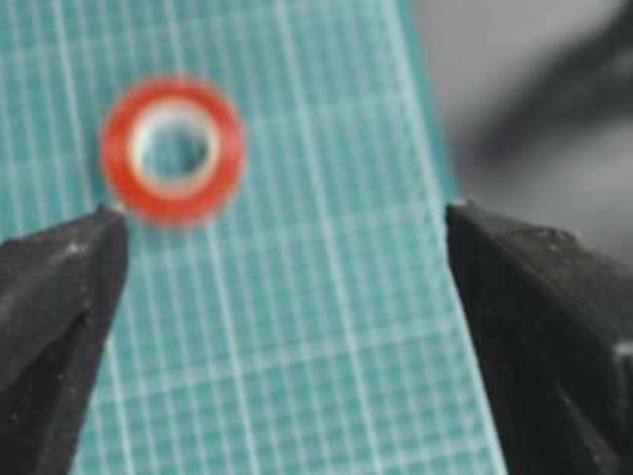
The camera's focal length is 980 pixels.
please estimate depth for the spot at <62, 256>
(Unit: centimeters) ~13 centimetres
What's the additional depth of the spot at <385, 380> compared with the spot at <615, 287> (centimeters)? ~30 centimetres
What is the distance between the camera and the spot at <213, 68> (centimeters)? ~44 centimetres
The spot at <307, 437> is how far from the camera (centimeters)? ~41 centimetres
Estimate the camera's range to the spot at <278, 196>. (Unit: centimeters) ~43 centimetres
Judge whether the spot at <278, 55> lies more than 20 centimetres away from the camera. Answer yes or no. Yes
